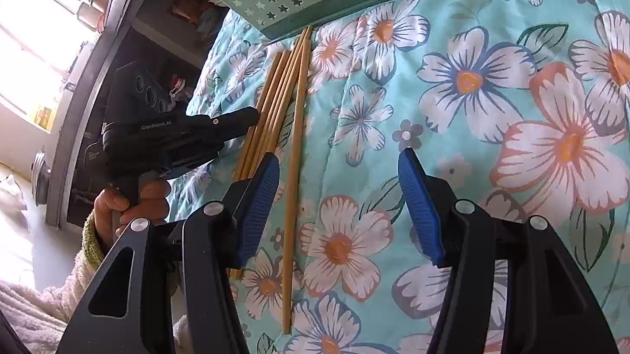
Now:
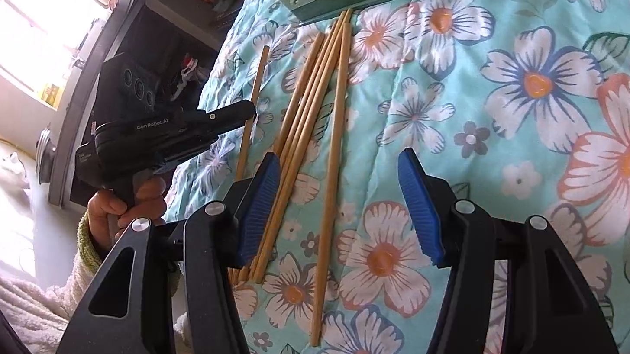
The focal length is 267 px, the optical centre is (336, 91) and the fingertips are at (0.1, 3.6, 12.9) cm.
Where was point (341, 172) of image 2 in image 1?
[300, 172]
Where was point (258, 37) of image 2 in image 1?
[233, 56]
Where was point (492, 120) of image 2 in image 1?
[425, 117]
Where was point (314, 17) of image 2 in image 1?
[280, 35]
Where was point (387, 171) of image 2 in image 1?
[338, 168]
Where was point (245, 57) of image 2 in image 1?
[223, 75]
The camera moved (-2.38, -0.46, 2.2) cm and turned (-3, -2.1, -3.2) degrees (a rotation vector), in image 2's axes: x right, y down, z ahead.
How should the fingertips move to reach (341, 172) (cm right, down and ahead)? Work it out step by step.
Same point in image 1: (300, 172)
Lens distortion: small
Corrected for the turn = (300, 172) rotated by (3, 2.1, 3.2) degrees = (306, 155)
Parallax in x = 306 - 341 = -35 px
Pixels from centre = 306 - 336 = -30 px
Depth = (focal length * move right - pixels from centre * move ahead) / parallax = (267 * (-2.38) - (-30) * 2.2) / (-35) = (-635.46 - (-66)) / (-35) = -569.46 / (-35) = 16.3 cm
Right of the camera ~ 0.3 cm
Down from the camera ~ 5.1 cm
Offset = (right, down, depth) - fingertips = (0.3, 5.1, 16.3) - (0.1, 3.6, 12.9) = (0.2, 1.5, 3.4) cm
Between the fingers? no
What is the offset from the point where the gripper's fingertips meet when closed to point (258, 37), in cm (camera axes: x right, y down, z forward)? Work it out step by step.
Same point in image 1: (233, 56)
Lens distortion: too large to triangulate
Depth ~ 29.5 cm
Right of the camera ~ -9.1 cm
Down from the camera ~ -6.3 cm
Offset = (right, down, depth) - fingertips = (-9.1, -6.3, 29.5) - (0.1, 3.6, 12.9) = (-9.2, -9.9, 16.6) cm
Between the fingers? no
